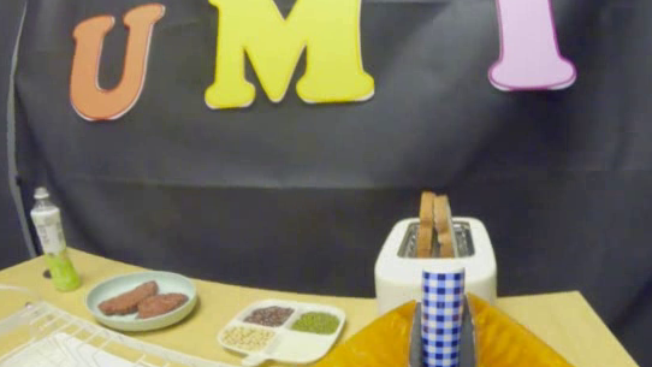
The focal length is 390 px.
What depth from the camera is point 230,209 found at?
0.77 metres

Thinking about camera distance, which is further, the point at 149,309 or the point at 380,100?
the point at 380,100

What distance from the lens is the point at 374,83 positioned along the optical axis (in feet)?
2.20

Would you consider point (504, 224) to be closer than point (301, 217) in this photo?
Yes

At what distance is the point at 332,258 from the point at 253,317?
0.738ft

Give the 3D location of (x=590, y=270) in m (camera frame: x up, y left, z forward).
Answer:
(-0.215, -0.506, 0.624)

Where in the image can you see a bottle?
[52,236]

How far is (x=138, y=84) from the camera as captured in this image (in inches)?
30.88

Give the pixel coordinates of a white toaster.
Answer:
(436, 260)

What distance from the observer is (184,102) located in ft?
2.50

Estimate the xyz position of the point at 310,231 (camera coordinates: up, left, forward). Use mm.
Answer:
(-103, 31, 733)

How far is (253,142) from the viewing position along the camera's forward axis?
2.415ft

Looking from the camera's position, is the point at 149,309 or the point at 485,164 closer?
the point at 149,309

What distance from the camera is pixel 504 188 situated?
2.113 feet

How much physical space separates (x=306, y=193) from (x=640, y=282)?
729mm

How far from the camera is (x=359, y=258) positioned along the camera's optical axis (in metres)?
0.72

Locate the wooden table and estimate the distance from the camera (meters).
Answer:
(588,335), 0.411 meters

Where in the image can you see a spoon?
(442, 335)

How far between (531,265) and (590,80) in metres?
0.43

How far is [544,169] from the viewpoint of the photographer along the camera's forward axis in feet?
2.04

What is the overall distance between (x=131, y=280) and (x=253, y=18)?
2.085 ft
